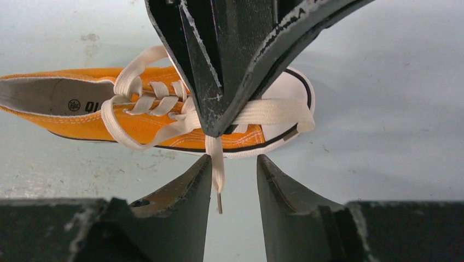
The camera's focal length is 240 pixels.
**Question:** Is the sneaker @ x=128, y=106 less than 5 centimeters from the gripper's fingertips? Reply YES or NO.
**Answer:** NO

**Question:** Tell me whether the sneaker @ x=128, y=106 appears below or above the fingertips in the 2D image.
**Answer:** above

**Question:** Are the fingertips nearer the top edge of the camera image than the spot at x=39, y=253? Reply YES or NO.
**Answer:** YES

